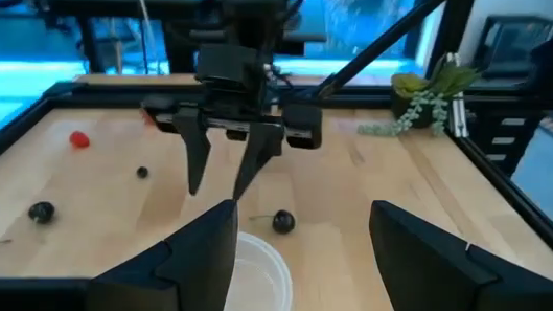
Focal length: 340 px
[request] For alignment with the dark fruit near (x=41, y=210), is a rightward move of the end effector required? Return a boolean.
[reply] False
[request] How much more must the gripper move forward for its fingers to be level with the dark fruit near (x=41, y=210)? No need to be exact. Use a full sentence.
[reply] Measured along the approach axis, the fingertips are short of the dark fruit near (x=41, y=210) by 24 centimetres.
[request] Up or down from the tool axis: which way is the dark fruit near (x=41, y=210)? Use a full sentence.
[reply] In the gripper's own frame, pointing straight at the dark fruit near (x=41, y=210) requires the gripper to move down.
